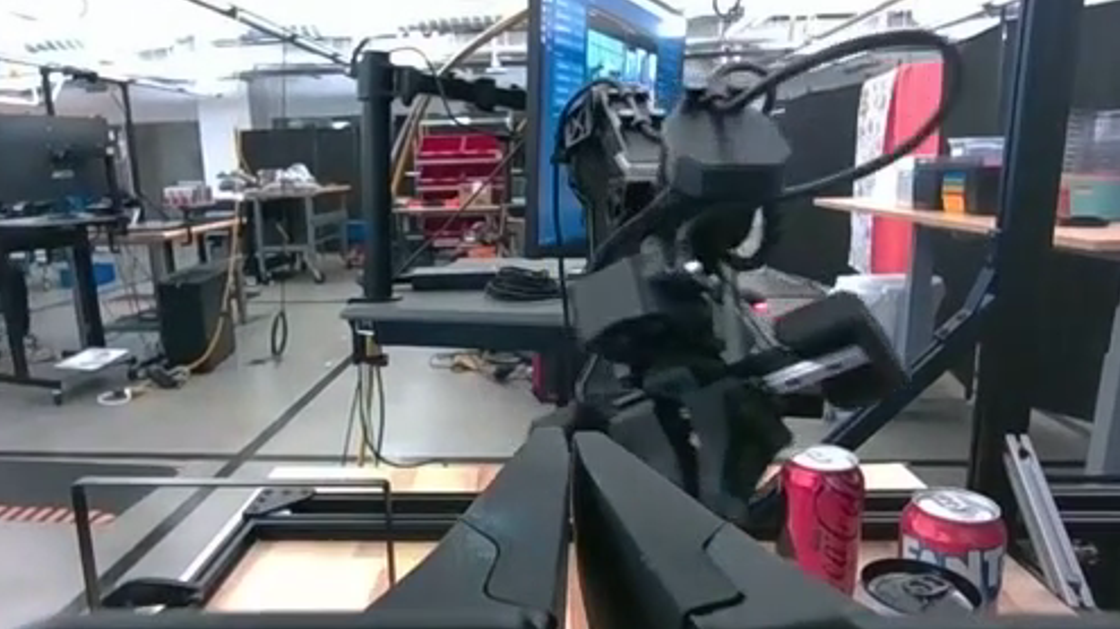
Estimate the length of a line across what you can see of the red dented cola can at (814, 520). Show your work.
True size ≈ 5.6 cm
Edge pixels: (786, 520), (860, 520)
Size in pixels = 860 - 786 = 74 px
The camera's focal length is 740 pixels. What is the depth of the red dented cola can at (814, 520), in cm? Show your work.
Depth = focal length · true size / size in pixels = 740 · 5.6 / 74 = 56.0 cm
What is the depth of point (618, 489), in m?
0.084
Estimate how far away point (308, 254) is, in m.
5.581
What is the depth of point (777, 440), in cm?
34.8
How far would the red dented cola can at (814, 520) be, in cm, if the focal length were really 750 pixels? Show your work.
Depth = focal length · true size / size in pixels = 750 · 5.6 / 74 = 56.8 cm
